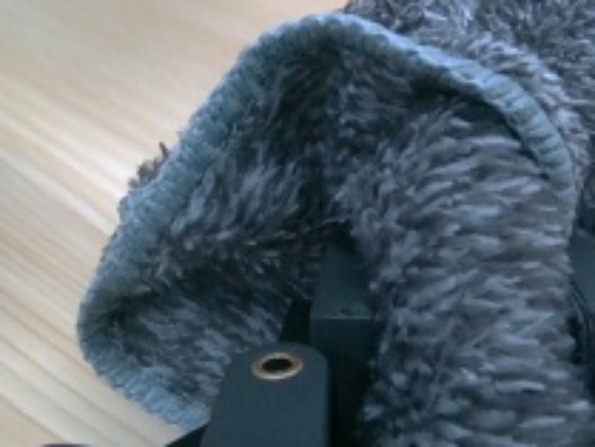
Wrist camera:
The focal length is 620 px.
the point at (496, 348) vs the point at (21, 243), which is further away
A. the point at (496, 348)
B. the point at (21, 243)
B.
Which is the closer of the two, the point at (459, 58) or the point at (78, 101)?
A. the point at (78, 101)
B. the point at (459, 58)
B.
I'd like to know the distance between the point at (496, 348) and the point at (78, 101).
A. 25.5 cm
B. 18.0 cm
B.
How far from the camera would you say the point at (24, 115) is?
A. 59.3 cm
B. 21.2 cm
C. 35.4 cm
B.
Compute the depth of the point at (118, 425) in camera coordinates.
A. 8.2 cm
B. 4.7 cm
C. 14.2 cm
C.
